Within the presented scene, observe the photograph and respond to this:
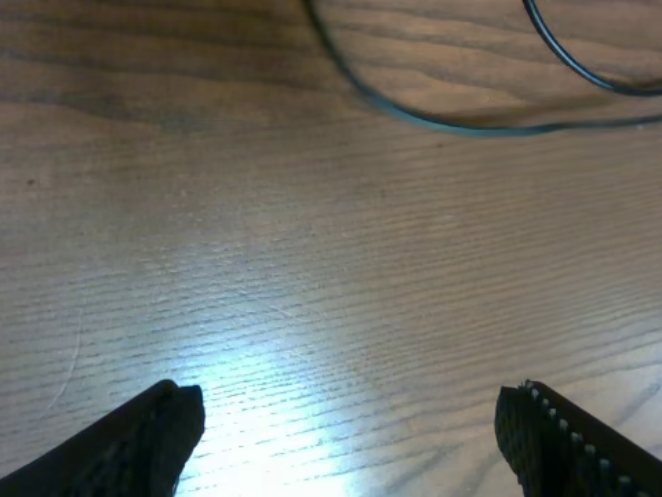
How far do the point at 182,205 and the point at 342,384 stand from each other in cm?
11.3

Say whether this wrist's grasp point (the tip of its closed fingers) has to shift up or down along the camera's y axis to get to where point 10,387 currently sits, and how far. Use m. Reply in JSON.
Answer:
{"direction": "down", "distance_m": 0.020}

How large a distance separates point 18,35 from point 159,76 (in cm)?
4.8

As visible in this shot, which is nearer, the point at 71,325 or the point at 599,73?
the point at 71,325

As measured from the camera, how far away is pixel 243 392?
206mm

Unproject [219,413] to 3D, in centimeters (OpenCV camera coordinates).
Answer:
(-5.0, 7.4, 20.4)

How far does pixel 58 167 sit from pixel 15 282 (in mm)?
46

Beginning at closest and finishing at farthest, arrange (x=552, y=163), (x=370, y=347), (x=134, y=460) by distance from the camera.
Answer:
(x=134, y=460)
(x=370, y=347)
(x=552, y=163)

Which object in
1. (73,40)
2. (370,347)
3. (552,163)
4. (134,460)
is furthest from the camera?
(552,163)

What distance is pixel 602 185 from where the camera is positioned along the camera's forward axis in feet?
0.842

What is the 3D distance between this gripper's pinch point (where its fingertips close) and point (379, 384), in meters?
0.139

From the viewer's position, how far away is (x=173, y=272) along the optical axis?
0.626 ft

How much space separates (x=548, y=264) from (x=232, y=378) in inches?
7.19

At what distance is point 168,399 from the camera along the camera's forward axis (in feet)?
0.298

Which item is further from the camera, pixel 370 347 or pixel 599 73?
pixel 599 73

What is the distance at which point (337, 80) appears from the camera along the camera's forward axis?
0.661 feet

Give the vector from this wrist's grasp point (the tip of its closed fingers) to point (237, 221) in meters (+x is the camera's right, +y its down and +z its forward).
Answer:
(-0.044, -0.045, 0.101)

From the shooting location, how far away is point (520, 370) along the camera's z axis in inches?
10.02

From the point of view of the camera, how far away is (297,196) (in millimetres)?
203

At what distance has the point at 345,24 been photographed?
0.200 meters

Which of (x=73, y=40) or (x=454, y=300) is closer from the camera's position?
(x=73, y=40)

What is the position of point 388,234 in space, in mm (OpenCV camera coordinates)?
(28, -7, 218)

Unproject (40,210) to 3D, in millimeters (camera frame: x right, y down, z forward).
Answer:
(-110, -14, 174)

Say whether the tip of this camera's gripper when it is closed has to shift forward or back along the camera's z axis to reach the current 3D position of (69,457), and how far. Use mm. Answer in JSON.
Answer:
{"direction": "back", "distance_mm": 31}

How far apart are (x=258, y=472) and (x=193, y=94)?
17.3cm

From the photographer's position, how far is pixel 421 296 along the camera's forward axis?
0.228 meters

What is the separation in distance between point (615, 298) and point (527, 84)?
5.72 inches
